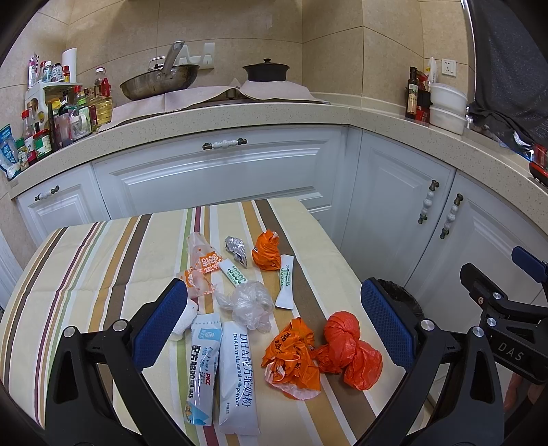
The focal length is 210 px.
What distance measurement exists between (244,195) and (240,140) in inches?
7.07

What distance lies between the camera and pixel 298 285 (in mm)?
290

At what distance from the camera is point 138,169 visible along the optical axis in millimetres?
473

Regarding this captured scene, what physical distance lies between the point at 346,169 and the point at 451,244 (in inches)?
17.67

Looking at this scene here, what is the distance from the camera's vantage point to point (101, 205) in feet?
1.53

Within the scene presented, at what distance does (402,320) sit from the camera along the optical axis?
6.8 centimetres

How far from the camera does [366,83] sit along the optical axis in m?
0.63

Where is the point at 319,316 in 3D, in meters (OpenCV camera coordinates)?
(0.058, 0.121, 0.248)

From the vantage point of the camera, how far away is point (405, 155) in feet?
1.53

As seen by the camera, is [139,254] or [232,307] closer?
[232,307]

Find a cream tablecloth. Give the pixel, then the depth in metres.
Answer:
(103, 261), 0.310 metres

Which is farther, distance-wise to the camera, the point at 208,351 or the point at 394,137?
the point at 394,137

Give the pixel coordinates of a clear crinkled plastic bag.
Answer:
(248, 304)

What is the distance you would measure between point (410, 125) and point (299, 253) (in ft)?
1.33

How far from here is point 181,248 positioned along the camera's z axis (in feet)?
1.16

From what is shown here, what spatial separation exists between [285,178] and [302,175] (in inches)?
2.50

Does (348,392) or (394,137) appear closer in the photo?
(348,392)

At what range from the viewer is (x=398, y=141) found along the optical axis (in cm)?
47.5

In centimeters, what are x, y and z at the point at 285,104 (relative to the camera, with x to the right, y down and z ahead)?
(3.0, -31.5, 51.1)
